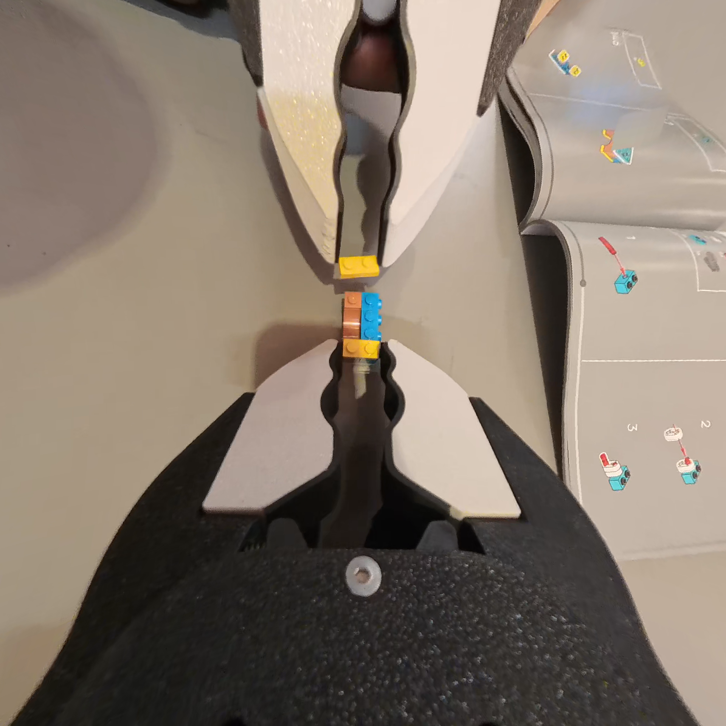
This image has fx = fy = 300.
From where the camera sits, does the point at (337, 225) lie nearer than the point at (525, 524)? no
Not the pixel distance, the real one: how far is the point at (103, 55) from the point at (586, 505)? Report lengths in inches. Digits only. 13.7
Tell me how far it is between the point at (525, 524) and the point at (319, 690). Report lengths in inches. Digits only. 1.8
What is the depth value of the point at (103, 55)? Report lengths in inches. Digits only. 6.6
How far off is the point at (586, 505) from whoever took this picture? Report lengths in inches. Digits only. 5.8
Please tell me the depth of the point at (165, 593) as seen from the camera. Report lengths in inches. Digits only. 2.0
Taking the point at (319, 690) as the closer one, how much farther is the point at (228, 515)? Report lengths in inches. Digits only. 0.9
